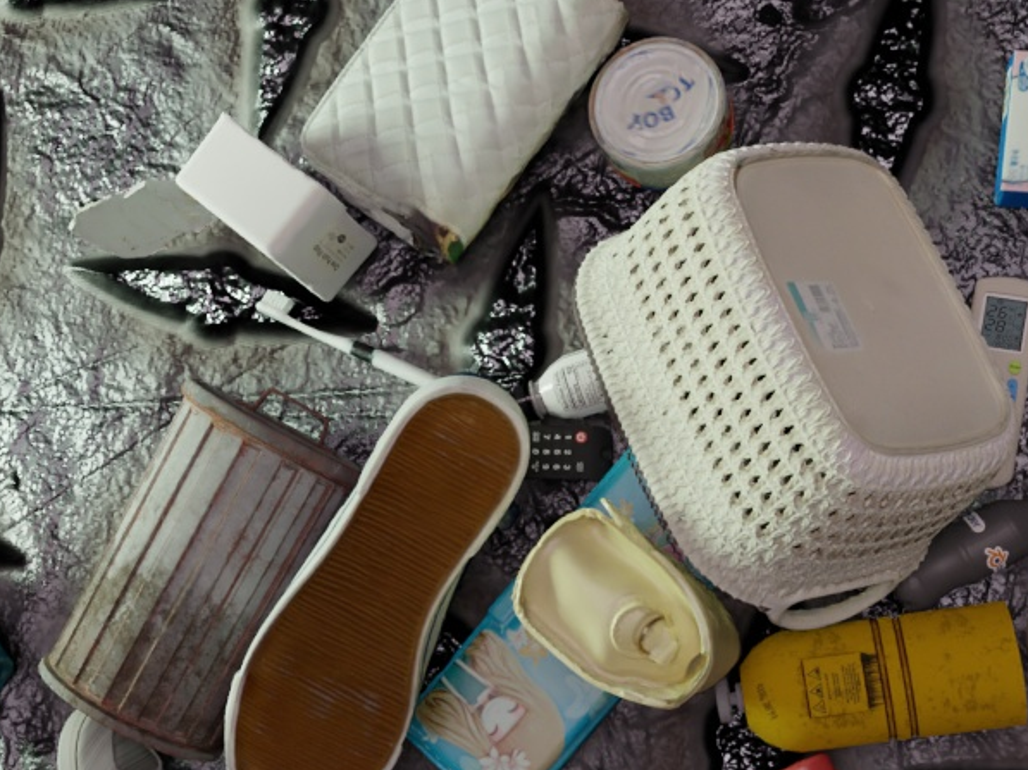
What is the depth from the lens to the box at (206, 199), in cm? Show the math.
Edges: (89, 206), (365, 263)
Real size across the line of sight ≈ 17.7 cm
Size in the image = √((365 − 89)² + (263 − 206)²) = 282 px
Focal length ≈ 1580 px
Distance = focal length × real size ÷ size in the image = 1580 × 17.7 ÷ 282 = 99.2 cm
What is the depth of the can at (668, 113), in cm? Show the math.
Edges: (662, 36), (662, 190)
Real size across the line of sight ≈ 9.5 cm
Size in the image = 190 − 36 = 154 px
Distance = focal length × real size ÷ size in the image = 1580 × 9.5 ÷ 154 = 97.5 cm
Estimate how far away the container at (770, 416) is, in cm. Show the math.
Edges: (681, 177), (905, 579)
Real size across the line of sight ≈ 24.7 cm
Size in the image = √((905 − 681)² + (579 − 177)²) = 460 px
Distance = focal length × real size ÷ size in the image = 1580 × 24.7 ÷ 460 = 84.8 cm
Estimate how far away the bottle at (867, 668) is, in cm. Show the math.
Edges: (739, 697), (1023, 662)
Real size across the line of sight ≈ 16.1 cm
Size in the image = √((1023 − 739)² + (697 − 662)²) = 286 px
Distance = focal length × real size ÷ size in the image = 1580 × 16.1 ÷ 286 = 88.9 cm
